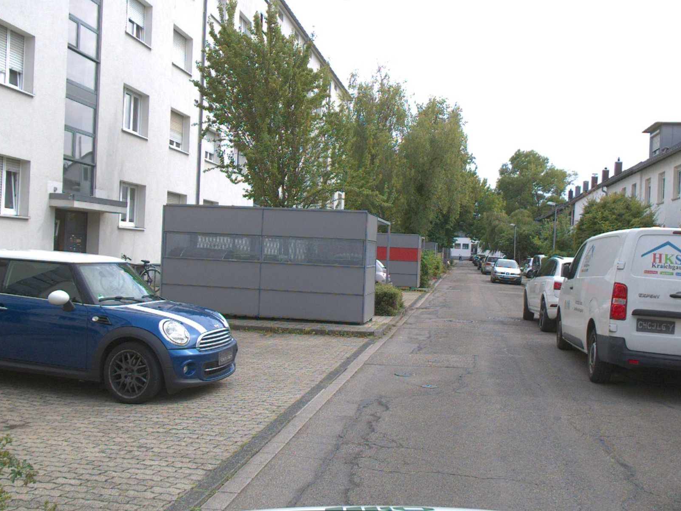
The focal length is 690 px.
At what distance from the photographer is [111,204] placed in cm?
1897

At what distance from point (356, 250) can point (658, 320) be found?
7296 mm

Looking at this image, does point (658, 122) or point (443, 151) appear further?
point (443, 151)

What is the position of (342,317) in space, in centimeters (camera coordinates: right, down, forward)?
(4, 124, 1433)

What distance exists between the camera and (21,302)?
24.0 feet

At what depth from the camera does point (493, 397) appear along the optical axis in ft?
24.4

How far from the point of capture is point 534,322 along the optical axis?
16308mm

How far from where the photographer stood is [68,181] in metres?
19.9

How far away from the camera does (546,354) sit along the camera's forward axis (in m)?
11.0

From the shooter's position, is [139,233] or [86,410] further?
[139,233]

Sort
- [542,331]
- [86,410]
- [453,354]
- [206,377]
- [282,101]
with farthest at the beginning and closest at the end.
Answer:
1. [282,101]
2. [542,331]
3. [453,354]
4. [206,377]
5. [86,410]

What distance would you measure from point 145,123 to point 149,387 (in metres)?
17.0

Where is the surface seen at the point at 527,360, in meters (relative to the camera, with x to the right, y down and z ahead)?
(2.76, 1.47, 10.10)

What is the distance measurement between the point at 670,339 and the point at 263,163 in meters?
13.8

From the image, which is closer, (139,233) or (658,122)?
(139,233)

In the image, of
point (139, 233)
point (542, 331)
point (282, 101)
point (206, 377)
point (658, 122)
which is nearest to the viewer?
point (206, 377)

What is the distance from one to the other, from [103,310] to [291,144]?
41.2ft

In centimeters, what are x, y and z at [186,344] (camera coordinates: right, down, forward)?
(-158, 87, 708)

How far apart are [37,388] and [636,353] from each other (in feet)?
21.7

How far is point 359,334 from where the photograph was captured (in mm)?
13172

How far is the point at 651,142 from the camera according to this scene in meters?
38.9

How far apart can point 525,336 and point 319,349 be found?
449 centimetres

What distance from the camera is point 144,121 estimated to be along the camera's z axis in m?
22.5
